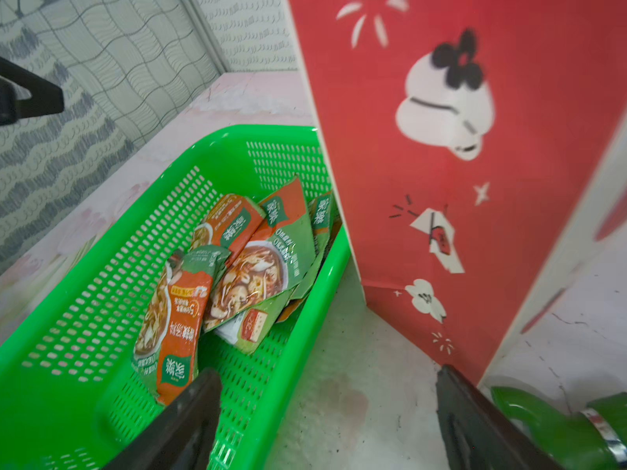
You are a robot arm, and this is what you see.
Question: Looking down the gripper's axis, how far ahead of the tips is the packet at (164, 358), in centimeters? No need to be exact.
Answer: The packet at (164, 358): 11 centimeters.

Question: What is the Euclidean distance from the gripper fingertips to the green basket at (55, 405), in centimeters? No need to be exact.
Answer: I estimate 32 centimeters.

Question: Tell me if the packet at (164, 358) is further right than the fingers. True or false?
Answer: False.

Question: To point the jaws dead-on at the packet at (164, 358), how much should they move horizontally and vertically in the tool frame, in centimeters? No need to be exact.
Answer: Shift 16 centimeters to the left and 13 centimeters down.

